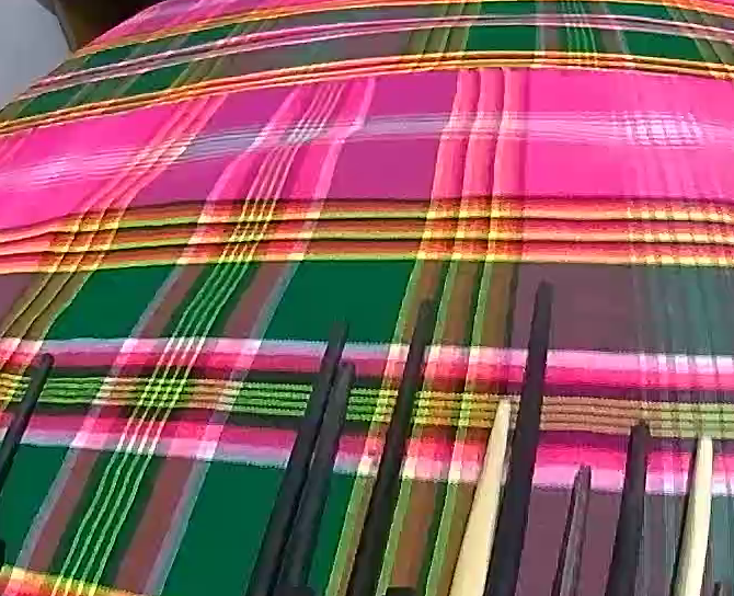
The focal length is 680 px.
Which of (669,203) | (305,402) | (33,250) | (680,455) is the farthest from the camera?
(33,250)

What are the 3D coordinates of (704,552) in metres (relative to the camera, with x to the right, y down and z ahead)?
(0.068, 0.047, 0.114)

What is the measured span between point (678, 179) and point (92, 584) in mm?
213

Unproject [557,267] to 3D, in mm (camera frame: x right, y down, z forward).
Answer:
(53, -10, 186)

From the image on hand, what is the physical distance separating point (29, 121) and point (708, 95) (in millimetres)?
372

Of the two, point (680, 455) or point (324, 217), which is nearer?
point (680, 455)

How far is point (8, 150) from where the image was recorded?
348mm

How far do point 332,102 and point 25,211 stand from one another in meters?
0.144

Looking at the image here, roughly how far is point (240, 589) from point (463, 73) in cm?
24.3

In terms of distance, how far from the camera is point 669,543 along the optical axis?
11.9 cm

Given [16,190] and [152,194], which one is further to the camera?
[16,190]

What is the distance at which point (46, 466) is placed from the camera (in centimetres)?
16.3

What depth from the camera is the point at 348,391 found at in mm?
164

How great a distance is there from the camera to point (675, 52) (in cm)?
29.6

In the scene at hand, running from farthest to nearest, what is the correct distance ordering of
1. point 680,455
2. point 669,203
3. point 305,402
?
1. point 669,203
2. point 305,402
3. point 680,455

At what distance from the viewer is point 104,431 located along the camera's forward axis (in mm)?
168

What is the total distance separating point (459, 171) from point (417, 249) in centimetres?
4.4

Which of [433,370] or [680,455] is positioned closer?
[680,455]

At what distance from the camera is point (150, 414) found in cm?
17.0

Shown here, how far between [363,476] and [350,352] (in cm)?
3.9

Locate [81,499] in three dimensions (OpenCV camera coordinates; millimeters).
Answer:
(-72, 48, 152)

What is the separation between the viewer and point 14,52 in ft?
3.711

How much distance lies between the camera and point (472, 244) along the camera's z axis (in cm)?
19.9
